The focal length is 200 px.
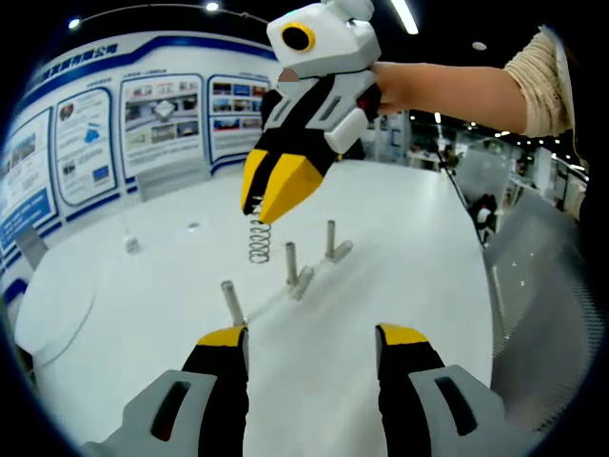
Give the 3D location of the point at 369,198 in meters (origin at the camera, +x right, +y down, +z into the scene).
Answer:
(0.194, -0.109, 0.606)

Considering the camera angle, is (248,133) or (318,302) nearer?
(318,302)

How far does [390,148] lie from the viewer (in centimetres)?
285.1

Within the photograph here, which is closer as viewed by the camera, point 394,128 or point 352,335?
point 352,335

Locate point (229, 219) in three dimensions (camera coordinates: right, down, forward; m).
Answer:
(-0.191, -0.034, 0.470)

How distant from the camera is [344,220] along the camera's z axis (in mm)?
447

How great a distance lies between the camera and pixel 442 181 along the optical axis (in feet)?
3.222

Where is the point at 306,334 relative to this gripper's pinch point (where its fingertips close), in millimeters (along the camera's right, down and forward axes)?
(-4, 44, 71)

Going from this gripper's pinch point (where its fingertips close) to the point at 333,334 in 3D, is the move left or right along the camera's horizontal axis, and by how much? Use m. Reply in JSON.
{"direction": "right", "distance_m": 0.022}

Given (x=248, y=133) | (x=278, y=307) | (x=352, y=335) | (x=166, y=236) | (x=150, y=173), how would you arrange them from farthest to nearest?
(x=248, y=133)
(x=150, y=173)
(x=166, y=236)
(x=278, y=307)
(x=352, y=335)

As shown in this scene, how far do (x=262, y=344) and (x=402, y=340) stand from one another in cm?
14.2

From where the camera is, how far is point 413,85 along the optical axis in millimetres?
136

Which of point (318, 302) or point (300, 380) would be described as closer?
point (300, 380)

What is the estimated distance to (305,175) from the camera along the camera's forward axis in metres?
0.119

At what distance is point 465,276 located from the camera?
241 mm

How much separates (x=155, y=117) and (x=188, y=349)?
217.7 cm

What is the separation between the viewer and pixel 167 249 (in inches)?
13.17

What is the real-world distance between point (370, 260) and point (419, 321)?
132 mm

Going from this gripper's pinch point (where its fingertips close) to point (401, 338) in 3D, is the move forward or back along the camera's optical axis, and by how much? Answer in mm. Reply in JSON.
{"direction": "back", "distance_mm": 33}

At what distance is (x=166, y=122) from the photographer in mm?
1423

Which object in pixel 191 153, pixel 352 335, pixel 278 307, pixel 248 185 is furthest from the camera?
pixel 191 153

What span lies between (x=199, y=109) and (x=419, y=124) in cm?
533.2

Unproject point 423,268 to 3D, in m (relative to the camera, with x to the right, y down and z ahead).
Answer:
(0.180, 0.054, 0.273)

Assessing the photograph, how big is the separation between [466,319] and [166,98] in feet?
8.010

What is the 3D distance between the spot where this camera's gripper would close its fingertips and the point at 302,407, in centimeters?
7.9

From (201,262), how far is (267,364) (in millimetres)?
216

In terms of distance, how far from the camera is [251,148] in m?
2.418
